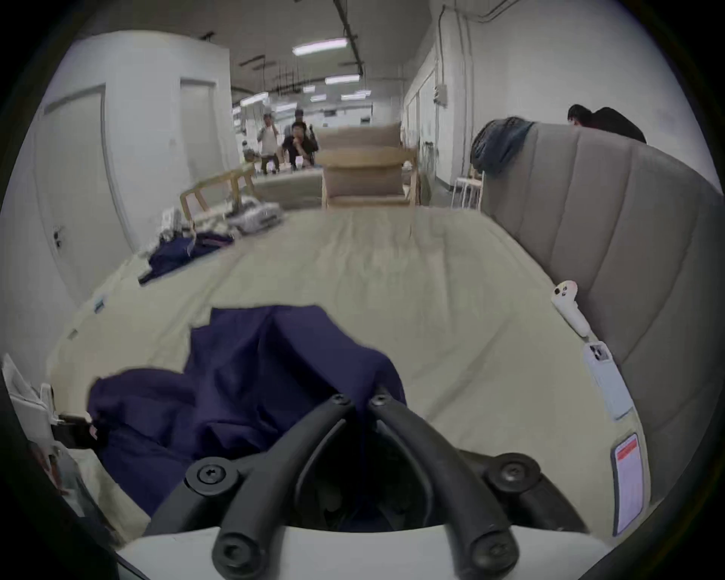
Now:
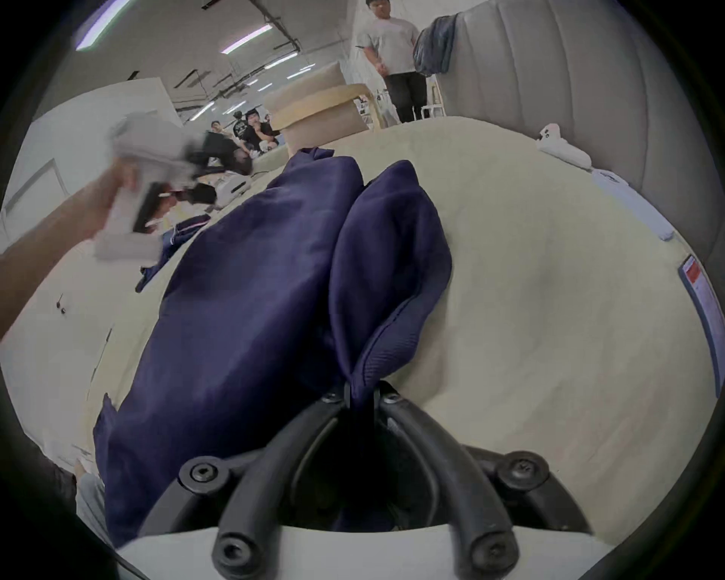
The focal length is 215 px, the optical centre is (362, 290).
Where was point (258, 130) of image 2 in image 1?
[299, 144]
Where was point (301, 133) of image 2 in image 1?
[341, 177]
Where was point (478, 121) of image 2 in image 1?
[508, 237]
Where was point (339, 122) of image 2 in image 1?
[380, 182]
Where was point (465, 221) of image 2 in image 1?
[465, 395]
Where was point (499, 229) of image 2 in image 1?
[486, 409]
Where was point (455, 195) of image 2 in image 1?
[467, 360]
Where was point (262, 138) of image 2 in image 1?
[299, 153]
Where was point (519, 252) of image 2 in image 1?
[490, 433]
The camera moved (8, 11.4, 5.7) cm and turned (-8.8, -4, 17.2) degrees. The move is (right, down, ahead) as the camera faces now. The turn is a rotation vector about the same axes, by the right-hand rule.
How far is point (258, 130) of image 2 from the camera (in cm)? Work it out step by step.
In image 1: (299, 144)
Lens distortion: too large to triangulate
Depth by eye: about 224.2 cm
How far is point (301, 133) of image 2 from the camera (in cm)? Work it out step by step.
In image 1: (341, 177)
Lens distortion: too large to triangulate
Depth by eye: about 83.4 cm
